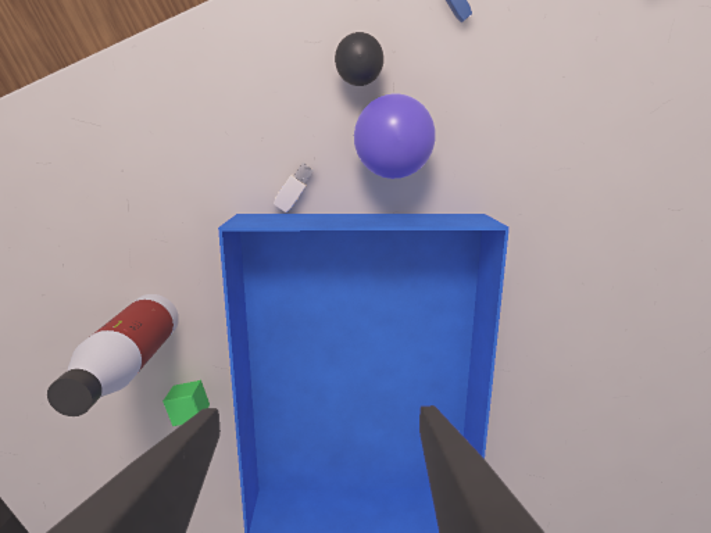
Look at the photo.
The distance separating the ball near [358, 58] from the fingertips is 0.288 m.
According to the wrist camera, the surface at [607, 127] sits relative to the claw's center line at 0.113 m up.
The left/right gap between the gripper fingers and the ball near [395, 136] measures 0.044 m right.
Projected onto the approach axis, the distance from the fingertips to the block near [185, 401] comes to 0.267 m.
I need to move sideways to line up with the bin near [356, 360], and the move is 0.016 m right.
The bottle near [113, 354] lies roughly 0.257 m from the fingertips.
